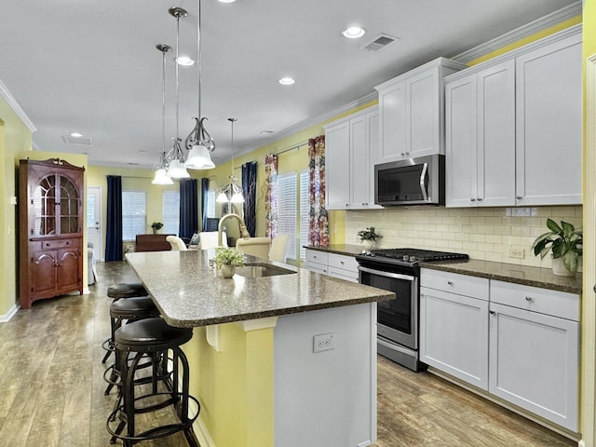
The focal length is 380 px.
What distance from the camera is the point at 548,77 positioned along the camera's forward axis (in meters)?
2.53

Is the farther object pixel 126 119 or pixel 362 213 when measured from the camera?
pixel 126 119

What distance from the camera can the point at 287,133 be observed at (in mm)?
6453

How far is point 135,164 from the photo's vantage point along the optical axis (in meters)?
10.5

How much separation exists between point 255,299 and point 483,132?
2.31 meters

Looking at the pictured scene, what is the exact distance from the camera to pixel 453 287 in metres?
2.81

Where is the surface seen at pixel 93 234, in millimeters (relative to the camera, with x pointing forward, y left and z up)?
(10469, 5683, -298)

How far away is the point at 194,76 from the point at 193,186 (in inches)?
306

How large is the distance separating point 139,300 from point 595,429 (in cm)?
288

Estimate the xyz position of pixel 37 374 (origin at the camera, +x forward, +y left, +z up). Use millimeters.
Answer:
(3102, 2144, -1246)

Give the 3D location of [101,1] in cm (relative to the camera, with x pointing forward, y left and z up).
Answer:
(259, 135, 153)

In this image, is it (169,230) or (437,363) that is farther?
(169,230)

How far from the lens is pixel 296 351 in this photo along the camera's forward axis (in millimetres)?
1759

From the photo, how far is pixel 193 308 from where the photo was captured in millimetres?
1546

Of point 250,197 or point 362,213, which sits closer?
point 362,213

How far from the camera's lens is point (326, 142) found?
4.94 meters

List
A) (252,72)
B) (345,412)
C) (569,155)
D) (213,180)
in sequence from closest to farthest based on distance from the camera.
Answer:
1. (345,412)
2. (569,155)
3. (252,72)
4. (213,180)

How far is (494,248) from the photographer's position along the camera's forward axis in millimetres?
3148

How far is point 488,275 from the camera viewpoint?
254cm

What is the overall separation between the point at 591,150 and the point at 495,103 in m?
0.99

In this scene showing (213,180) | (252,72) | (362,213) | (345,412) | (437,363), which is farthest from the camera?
(213,180)

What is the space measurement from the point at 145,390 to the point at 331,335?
1.89m

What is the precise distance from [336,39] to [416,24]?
2.10 feet
